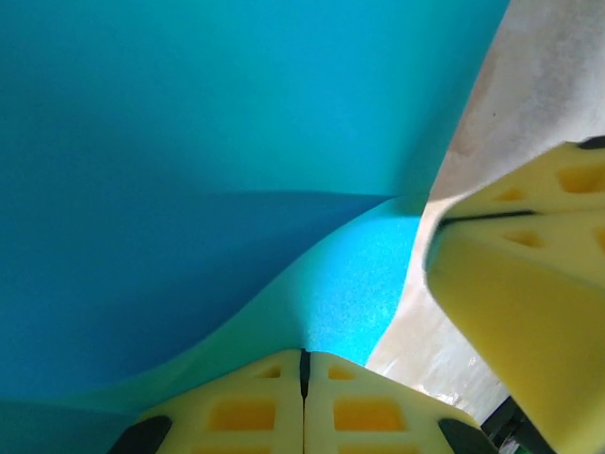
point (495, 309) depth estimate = 7 centimeters
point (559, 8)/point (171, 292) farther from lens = point (559, 8)
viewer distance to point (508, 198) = 8 centimeters
